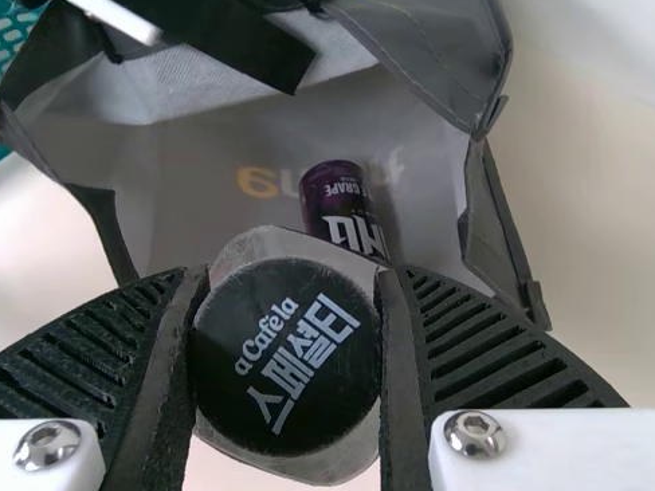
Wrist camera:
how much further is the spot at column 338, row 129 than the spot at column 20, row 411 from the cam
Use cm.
42.2 cm
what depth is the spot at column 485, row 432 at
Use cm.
6.3 cm
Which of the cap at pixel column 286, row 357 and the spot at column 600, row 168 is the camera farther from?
the spot at column 600, row 168
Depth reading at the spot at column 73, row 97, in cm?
25.5 cm
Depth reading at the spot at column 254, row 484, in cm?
36.0 cm
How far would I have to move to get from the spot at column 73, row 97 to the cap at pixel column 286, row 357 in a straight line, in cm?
21.4 cm
